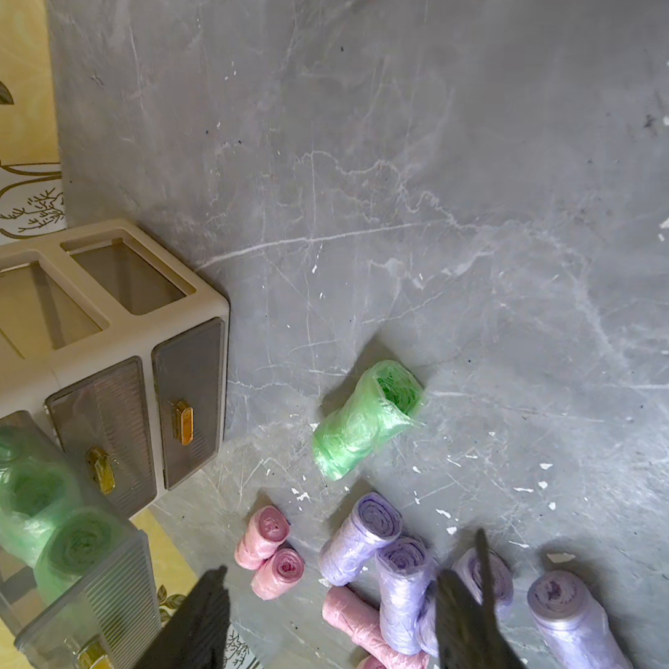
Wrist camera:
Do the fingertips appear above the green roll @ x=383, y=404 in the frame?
no
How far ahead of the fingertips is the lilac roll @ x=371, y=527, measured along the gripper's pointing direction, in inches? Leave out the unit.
7
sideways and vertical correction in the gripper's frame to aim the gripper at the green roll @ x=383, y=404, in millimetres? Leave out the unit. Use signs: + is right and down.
[35, 44]
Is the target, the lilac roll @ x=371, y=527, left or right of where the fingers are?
right
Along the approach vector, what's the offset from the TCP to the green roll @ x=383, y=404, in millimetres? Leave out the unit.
143
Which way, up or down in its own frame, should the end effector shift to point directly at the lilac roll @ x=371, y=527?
down
